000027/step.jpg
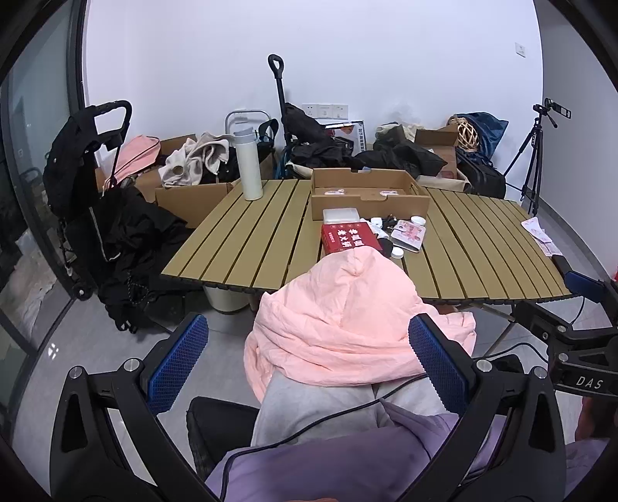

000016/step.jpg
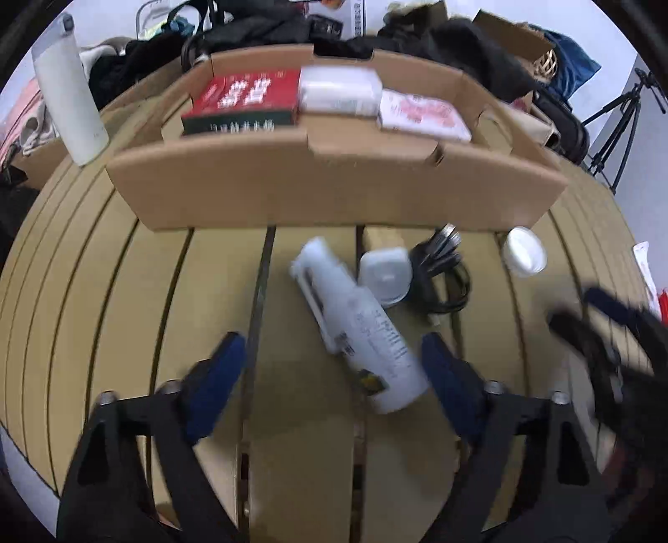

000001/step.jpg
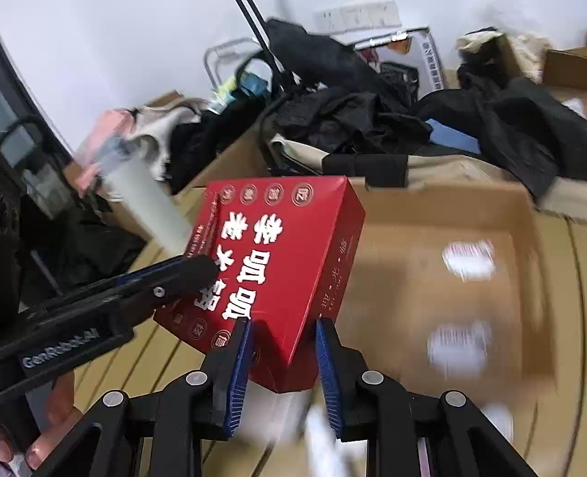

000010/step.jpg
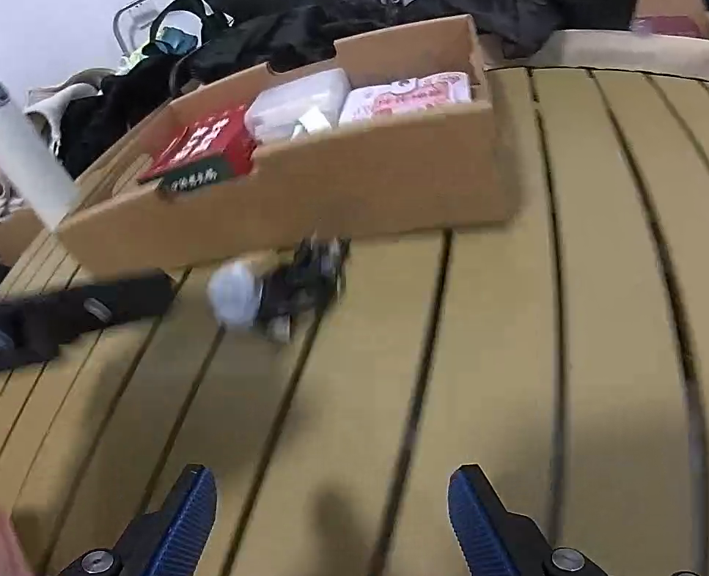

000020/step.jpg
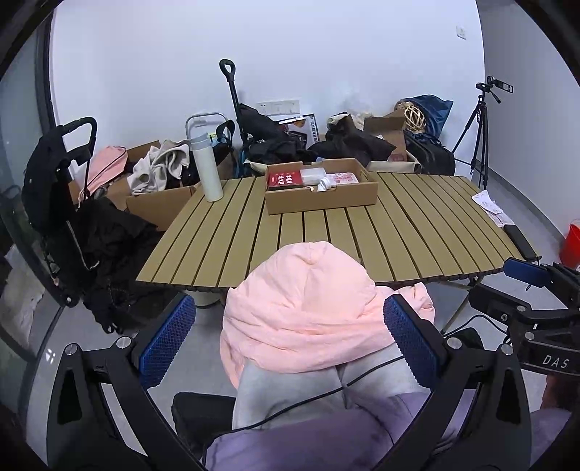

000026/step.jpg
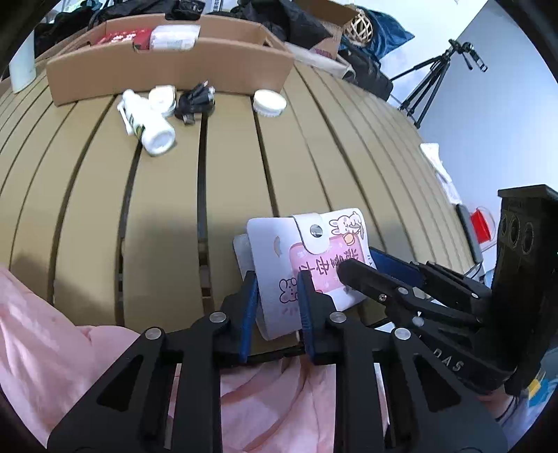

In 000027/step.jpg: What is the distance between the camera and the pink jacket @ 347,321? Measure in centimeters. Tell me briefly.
Roughly 28.6 centimeters.
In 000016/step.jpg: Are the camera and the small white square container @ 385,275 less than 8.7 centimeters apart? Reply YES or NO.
NO.
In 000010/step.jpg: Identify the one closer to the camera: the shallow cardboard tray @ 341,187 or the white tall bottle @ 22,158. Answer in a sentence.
Pretty sure it's the shallow cardboard tray.
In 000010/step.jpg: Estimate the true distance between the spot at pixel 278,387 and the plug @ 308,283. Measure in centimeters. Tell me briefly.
~5.4 centimeters
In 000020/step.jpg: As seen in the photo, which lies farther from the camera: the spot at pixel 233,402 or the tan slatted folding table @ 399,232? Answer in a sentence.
The farther one is the tan slatted folding table @ 399,232.
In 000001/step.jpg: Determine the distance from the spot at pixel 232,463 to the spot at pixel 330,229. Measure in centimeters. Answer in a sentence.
My estimate is 24.6 centimeters.
